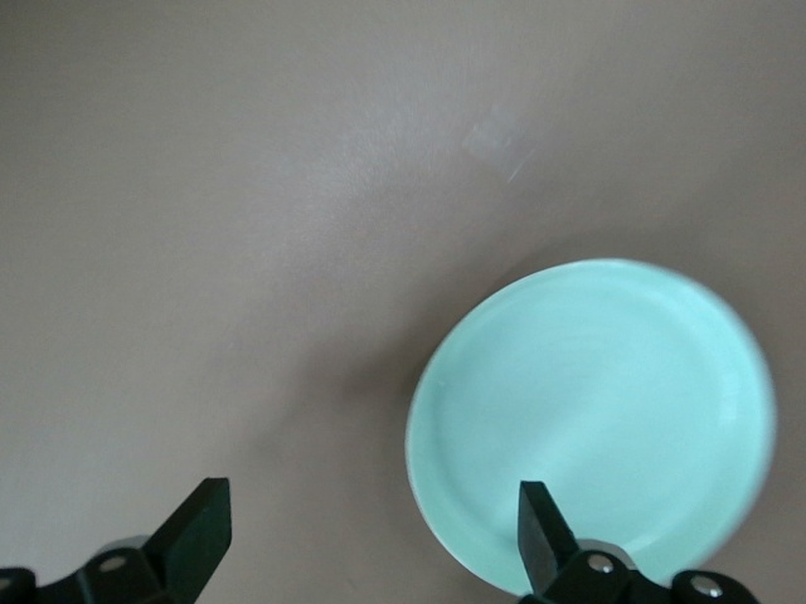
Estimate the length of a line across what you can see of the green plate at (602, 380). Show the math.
Actual span: about 18.9 cm
Edges: (407, 438), (773, 409)
Span in the image = sqrt((773 - 407)^2 + (438 - 409)^2) = 367 px
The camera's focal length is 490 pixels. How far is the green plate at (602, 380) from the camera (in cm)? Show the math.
Distance from the camera = focal length * actual span / span in the image = 490 * 18.9 / 367 = 25.2 cm
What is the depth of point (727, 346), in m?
0.239
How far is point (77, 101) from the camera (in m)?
0.221
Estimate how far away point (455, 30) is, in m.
0.219
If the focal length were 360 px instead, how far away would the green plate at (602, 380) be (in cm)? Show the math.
Distance from the camera = focal length * actual span / span in the image = 360 * 18.9 / 367 = 18.5 cm
